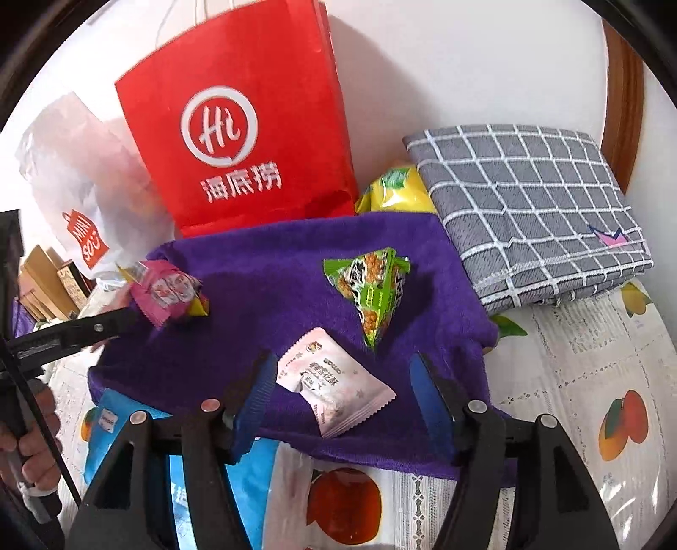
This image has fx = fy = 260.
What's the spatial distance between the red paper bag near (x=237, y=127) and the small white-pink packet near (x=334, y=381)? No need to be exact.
9 inches.
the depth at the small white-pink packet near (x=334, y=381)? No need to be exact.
6 inches.
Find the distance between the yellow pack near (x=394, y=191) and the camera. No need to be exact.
10 inches.
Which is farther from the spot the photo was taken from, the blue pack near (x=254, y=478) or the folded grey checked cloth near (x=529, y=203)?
The folded grey checked cloth.
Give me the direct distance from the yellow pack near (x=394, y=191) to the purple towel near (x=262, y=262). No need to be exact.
6 inches.
